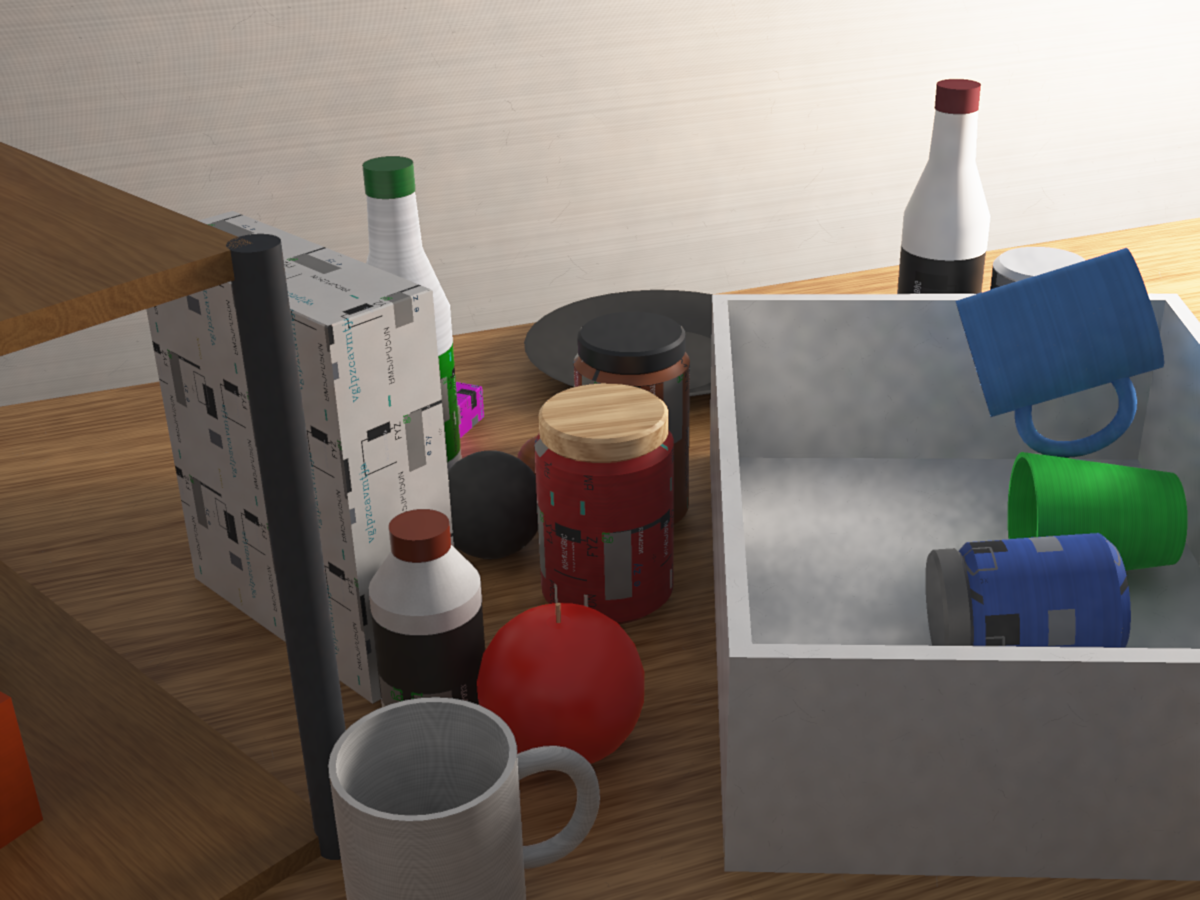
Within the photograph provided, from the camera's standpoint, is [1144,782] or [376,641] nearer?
[1144,782]

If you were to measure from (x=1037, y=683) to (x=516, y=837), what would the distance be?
227 millimetres

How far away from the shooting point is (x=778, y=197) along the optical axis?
1411 millimetres

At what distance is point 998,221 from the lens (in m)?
1.511

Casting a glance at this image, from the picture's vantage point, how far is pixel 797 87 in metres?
1.366

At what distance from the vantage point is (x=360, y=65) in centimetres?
122.1

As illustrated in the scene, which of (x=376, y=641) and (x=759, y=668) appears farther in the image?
(x=376, y=641)

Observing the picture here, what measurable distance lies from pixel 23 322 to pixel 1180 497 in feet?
2.049

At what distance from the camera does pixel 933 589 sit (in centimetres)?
78.0

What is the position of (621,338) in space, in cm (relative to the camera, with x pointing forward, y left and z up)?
(87.7, -1.3, 6.7)

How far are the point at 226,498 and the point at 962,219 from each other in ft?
1.745

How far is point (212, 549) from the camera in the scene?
85.5cm

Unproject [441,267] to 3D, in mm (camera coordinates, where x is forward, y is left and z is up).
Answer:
(1326, 144, 166)

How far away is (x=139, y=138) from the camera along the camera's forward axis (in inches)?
46.73

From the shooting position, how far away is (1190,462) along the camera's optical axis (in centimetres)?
88.8

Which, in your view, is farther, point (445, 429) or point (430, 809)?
point (445, 429)
